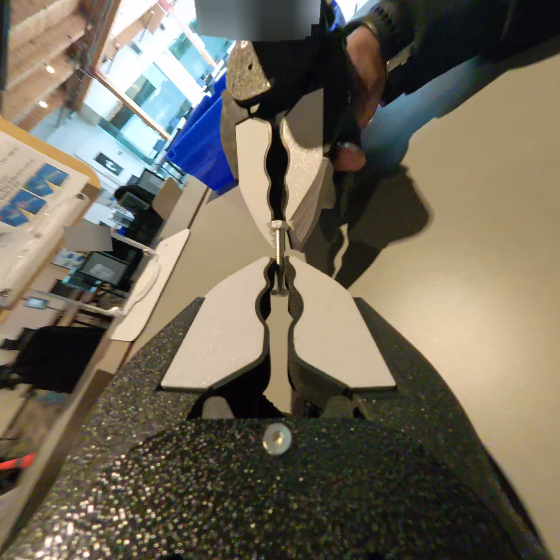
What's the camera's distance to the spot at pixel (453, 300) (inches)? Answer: roughly 5.0 inches
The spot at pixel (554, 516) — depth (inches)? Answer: roughly 3.1 inches
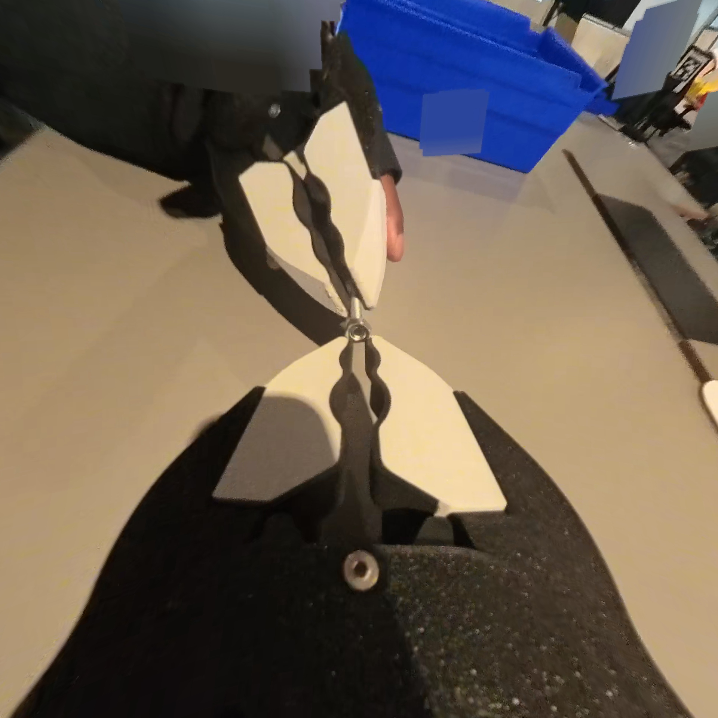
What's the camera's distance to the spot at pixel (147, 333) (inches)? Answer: roughly 6.9 inches
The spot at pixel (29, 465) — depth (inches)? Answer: roughly 5.2 inches
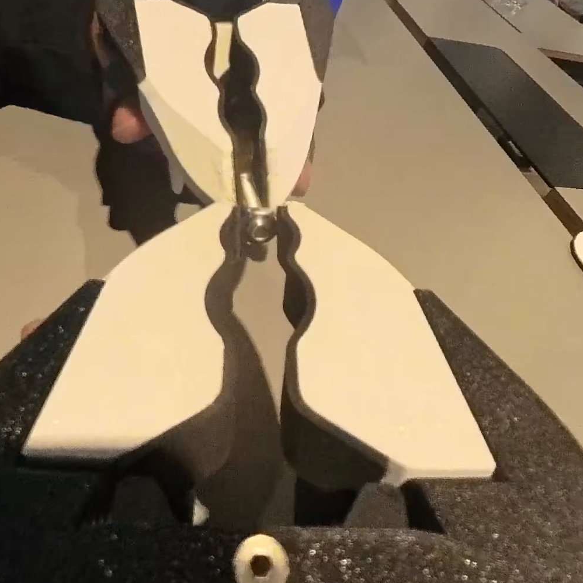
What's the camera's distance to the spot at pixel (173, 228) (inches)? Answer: roughly 4.2 inches
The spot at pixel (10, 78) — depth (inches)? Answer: roughly 9.9 inches
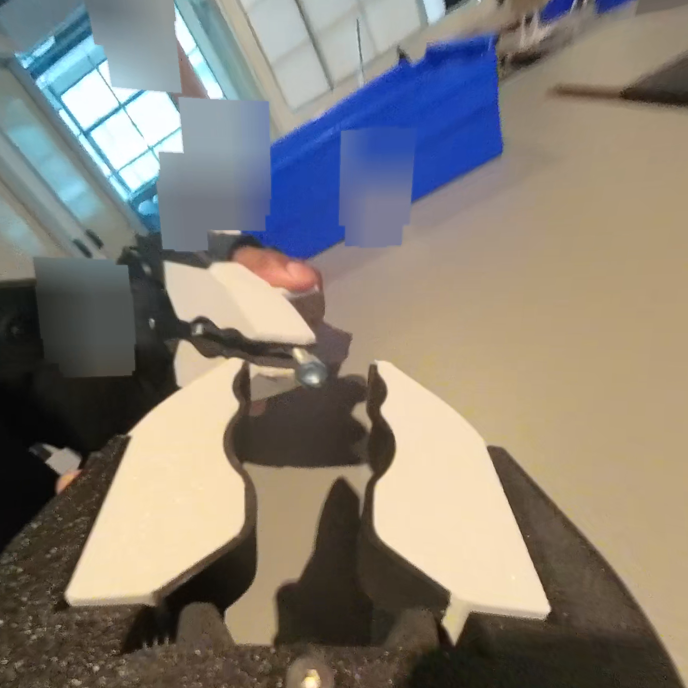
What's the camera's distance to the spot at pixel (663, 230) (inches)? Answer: roughly 10.6 inches
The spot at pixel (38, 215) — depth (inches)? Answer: roughly 110.7 inches
